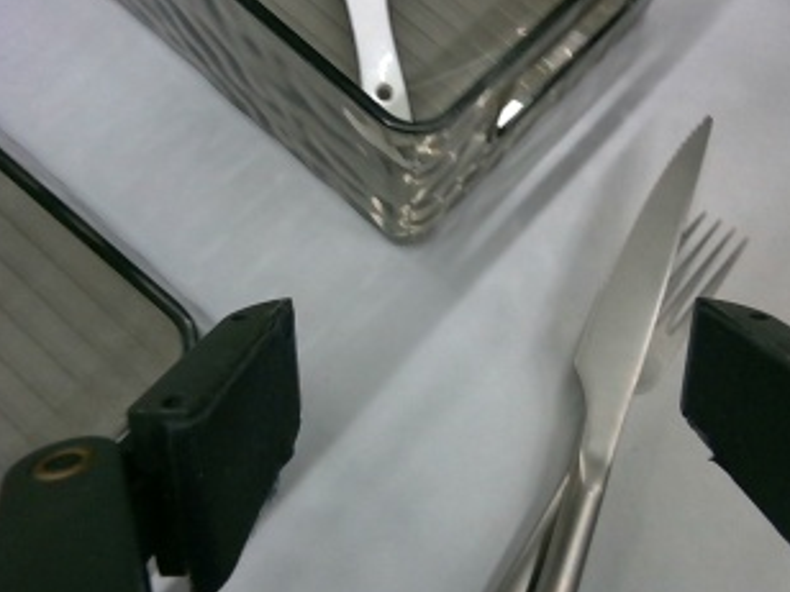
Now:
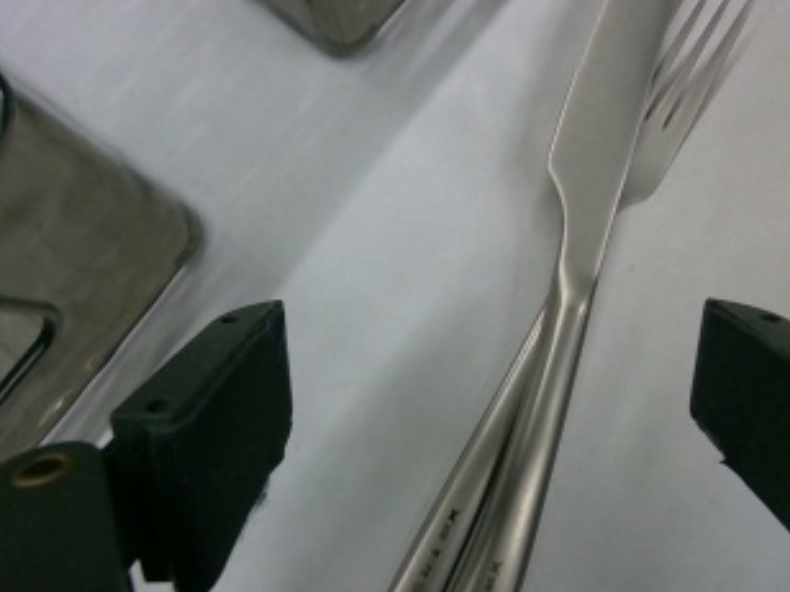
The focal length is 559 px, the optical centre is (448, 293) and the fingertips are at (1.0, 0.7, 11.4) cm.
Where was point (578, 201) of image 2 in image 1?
[597, 386]
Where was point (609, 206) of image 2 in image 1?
[624, 393]
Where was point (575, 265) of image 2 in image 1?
[591, 447]
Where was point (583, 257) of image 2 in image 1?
[599, 439]
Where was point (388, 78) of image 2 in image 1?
[440, 265]
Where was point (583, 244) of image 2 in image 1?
[600, 426]
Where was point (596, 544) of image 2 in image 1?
out of view
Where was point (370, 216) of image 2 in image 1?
[416, 386]
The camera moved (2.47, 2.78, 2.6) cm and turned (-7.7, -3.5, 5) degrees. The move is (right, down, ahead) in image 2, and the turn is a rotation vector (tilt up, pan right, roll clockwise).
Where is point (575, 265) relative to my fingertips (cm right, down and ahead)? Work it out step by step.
In image 1: (591, 447)
Lens distortion: small
With the camera's turn undone = (591, 447) rotated by (7.7, 3.5, -5) degrees = (633, 356)
Parallax in y = 356 − 265 = 91 px
Pixels from centre = 356 − 293 = 63 px
Depth = (focal length × move down − pixels from centre × move ahead) ÷ parallax = (559 × 2.78 − 63 × 2.6) ÷ 91 = (1554.02 − 163.8) ÷ 91 = 1390.22 ÷ 91 = 15.3 cm
Right of the camera = (x − centre x) × depth ÷ focal length = (575 − 448) × 15.3 ÷ 559 = 3.5 cm
Down from the camera = (y − centre y) × depth ÷ focal length = (265 − 293) × 15.3 ÷ 559 = -0.8 cm
Offset = (right, down, depth) − fingertips = (3.5, -0.8, 15.3) − (1.0, 0.7, 11.4) = (2.5, -1.5, 3.9) cm
Is that point where the fingertips would close? no
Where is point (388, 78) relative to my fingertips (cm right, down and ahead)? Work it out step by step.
In image 1: (440, 265)
Lens distortion: small
With the camera's turn undone = (440, 265) rotated by (7.7, 3.5, -5) degrees = (469, 188)
Parallax in y = 188 − 78 = 110 px
Pixels from centre = 188 − 293 = -105 px
Depth = (focal length × move down − pixels from centre × move ahead) ÷ parallax = (559 × 2.78 − (-105) × 2.6) ÷ 110 = (1554.02 − (-273)) ÷ 110 = 1827.02 ÷ 110 = 16.6 cm
Right of the camera = (x − centre x) × depth ÷ focal length = (388 − 448) × 16.6 ÷ 559 = -1.8 cm
Down from the camera = (y − centre y) × depth ÷ focal length = (78 − 293) × 16.6 ÷ 559 = -6.4 cm
Offset = (right, down, depth) − fingertips = (-1.8, -6.4, 16.6) − (1.0, 0.7, 11.4) = (-2.8, -7.1, 5.2) cm
Is that point where the fingertips would close? no
